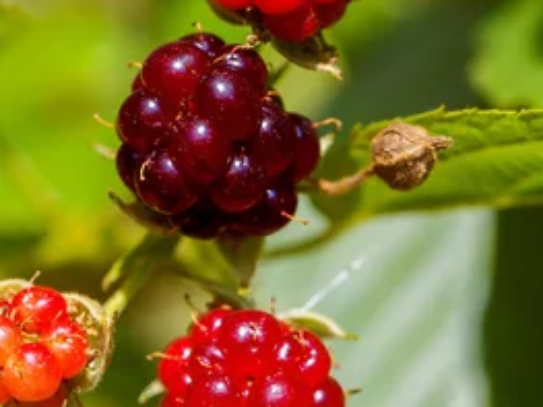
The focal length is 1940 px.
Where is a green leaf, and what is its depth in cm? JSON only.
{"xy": [411, 354], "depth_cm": 16.7}
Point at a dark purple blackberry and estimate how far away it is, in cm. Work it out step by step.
Location: (213, 141)
Endpoints: (151, 54), (275, 230)
Span in the image = sqrt((275 - 151)^2 + (230 - 54)^2) = 215 px
Physical span ≈ 1.4 cm
Depth = focal length * physical span / span in the image = 1940 * 1.4 / 215 = 12.6 cm
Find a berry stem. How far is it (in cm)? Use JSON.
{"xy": [7, 151], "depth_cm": 16.5}
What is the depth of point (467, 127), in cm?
12.6
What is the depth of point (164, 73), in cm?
12.3
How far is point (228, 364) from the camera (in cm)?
12.4
